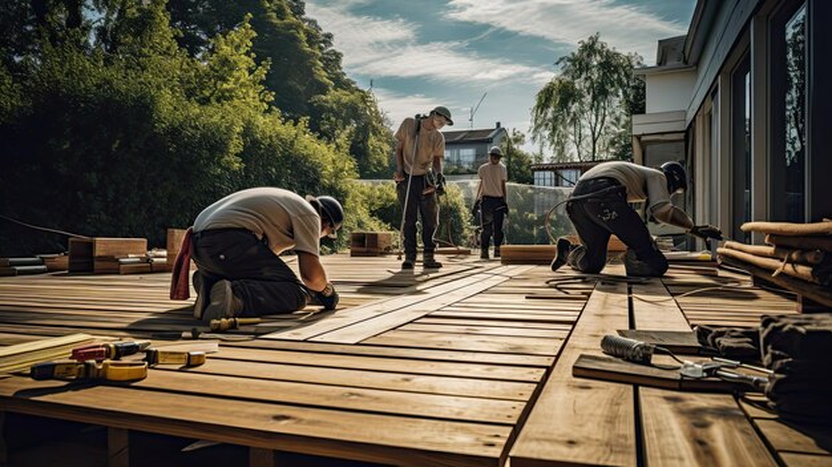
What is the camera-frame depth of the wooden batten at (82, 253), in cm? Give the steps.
Edges: (80, 237), (80, 273)
Actual size across the view ≈ 37.7 cm
Size in the image = 273 - 237 = 36 px
Focal length ≈ 580 px
Depth = focal length * actual size / size in the image = 580 * 37.7 / 36 = 607.4 cm
